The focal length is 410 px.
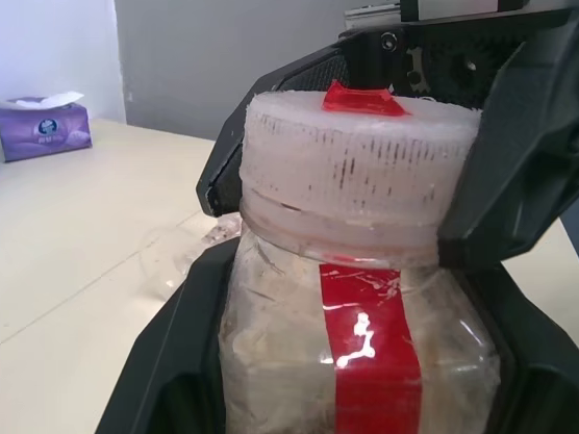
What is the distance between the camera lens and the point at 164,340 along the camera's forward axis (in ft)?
0.21

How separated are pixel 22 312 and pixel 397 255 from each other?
12.44 inches

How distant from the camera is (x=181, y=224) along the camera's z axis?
1.373 feet

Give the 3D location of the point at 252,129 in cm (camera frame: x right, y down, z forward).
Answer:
(-0.6, -1.4, 6.4)

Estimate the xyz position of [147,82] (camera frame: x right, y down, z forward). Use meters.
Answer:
(-0.283, -0.269, 0.828)

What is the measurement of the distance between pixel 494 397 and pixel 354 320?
0.02 metres

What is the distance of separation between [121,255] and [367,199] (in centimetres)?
34.6

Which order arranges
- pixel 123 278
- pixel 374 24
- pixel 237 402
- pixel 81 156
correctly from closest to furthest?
pixel 237 402
pixel 374 24
pixel 123 278
pixel 81 156

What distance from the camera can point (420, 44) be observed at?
11.7 centimetres

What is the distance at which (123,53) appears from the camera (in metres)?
0.82

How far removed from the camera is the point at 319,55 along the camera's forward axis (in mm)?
126

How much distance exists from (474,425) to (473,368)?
0.01 meters

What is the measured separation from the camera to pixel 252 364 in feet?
0.19

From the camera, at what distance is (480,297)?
0.07 meters

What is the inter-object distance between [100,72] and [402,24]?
81.0cm

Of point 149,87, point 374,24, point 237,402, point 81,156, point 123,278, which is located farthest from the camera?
point 149,87

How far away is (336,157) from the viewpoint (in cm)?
5.7

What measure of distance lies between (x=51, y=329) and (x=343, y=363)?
28.5cm

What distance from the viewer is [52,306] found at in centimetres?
30.2

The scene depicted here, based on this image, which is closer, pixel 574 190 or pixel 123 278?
pixel 574 190

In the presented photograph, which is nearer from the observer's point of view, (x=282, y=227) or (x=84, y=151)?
(x=282, y=227)

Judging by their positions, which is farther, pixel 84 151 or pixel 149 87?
pixel 149 87

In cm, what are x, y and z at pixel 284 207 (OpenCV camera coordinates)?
(-0.1, -0.1, 6.2)
